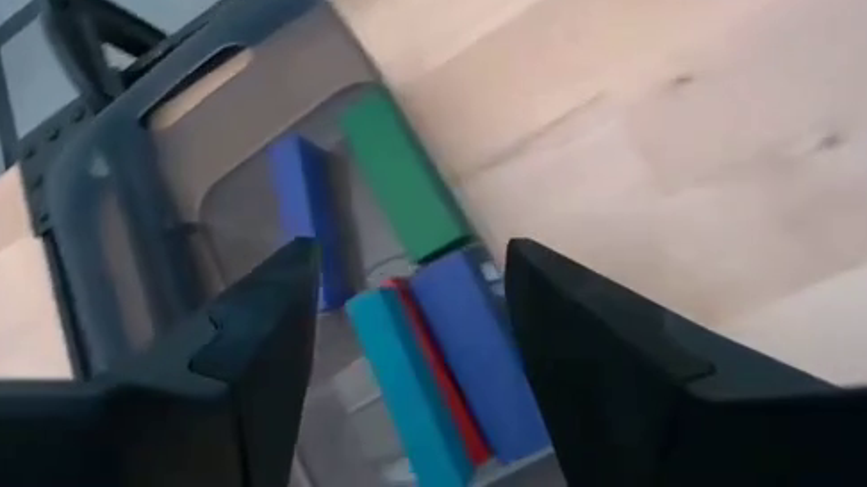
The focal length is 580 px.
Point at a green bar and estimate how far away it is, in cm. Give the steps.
Location: (416, 202)
Edges: (372, 193), (429, 159)
Apparent size = sqrt((429 - 372)^2 + (193 - 159)^2) = 66 px
Physical size: about 2.7 cm
Distance from the camera = focal length * physical size / apparent size = 580 * 2.7 / 66 = 23.7 cm
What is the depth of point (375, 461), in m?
0.239
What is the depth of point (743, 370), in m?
0.060
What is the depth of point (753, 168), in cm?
20.6
